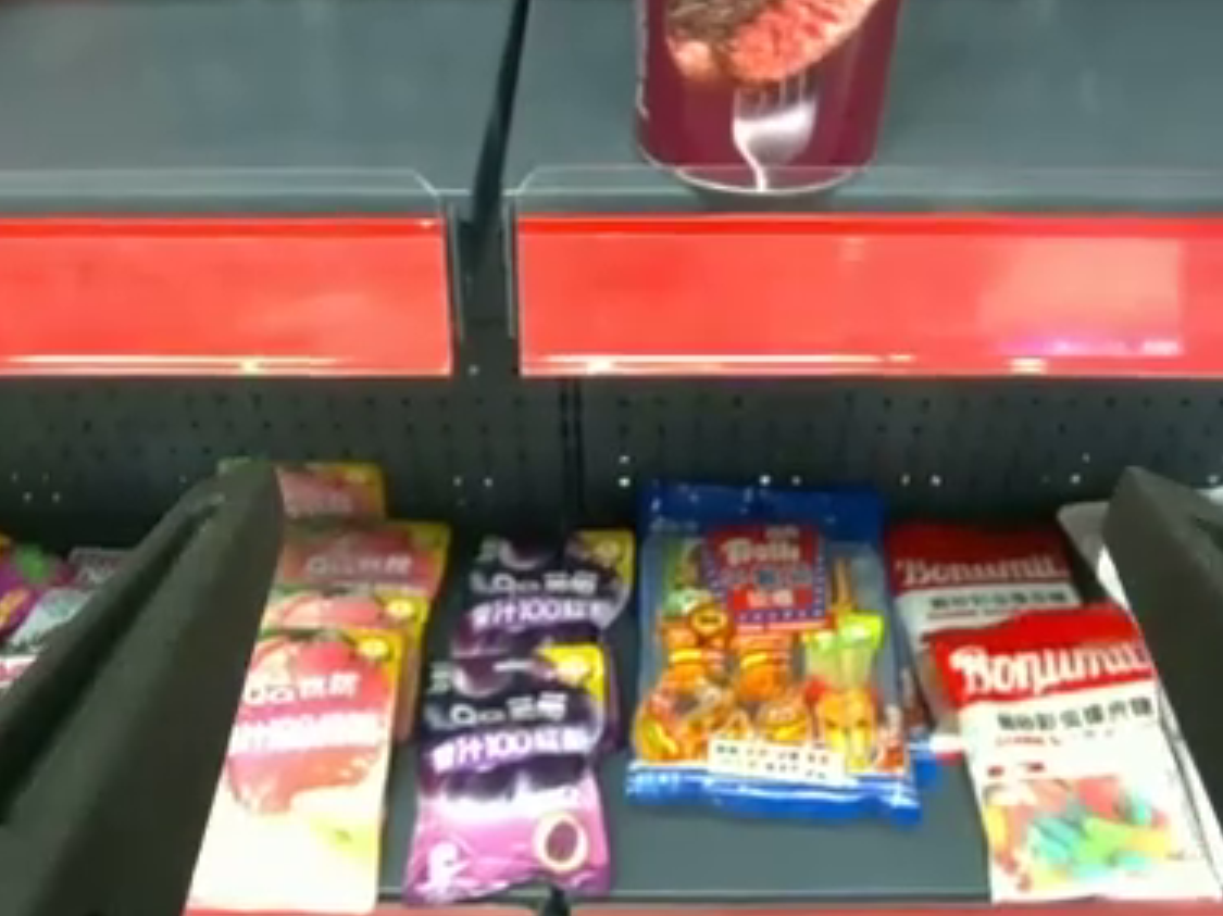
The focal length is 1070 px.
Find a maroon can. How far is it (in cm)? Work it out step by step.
Pixel: (764, 14)
Edges: (640, 70), (888, 70)
Size in pixels = 888 − 640 = 248 px
Actual size ≈ 6.1 cm
Depth = focal length × actual size ÷ size in pixels = 1070 × 6.1 ÷ 248 = 26.3 cm
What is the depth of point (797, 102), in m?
0.253
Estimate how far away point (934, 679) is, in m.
0.628
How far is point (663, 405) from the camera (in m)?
0.681
